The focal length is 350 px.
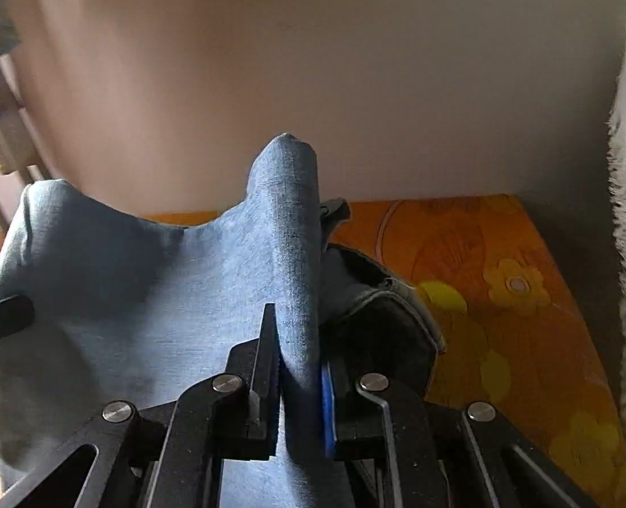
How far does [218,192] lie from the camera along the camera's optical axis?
0.349 metres

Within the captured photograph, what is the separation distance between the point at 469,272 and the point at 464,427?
0.729 ft

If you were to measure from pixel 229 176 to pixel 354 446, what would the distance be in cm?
30.7

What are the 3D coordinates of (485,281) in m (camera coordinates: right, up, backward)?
(0.139, -0.024, -0.259)

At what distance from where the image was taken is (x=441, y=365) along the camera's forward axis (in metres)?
0.218

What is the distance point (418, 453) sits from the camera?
0.194 feet

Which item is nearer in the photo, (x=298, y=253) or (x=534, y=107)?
(x=298, y=253)

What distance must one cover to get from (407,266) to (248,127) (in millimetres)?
185

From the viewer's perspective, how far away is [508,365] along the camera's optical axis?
8.25 inches

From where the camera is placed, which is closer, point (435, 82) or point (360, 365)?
point (360, 365)

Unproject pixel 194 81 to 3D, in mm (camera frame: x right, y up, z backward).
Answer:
(-101, 148, -263)

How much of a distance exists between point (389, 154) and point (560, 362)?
0.237m

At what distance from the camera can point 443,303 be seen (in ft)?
0.822

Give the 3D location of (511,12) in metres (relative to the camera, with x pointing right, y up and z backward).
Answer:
(0.168, 0.192, -0.202)

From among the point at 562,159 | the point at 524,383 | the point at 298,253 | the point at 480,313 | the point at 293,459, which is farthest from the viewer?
the point at 562,159

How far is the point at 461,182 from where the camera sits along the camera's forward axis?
33.1 centimetres

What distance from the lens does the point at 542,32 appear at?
0.207 m

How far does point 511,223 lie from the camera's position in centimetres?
30.0

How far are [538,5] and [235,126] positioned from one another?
296 mm

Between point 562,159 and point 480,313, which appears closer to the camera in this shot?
point 480,313

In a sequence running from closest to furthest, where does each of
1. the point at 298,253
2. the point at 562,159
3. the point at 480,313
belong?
the point at 298,253 < the point at 480,313 < the point at 562,159

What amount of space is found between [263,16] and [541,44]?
24.3 centimetres

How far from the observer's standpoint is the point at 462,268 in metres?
0.271
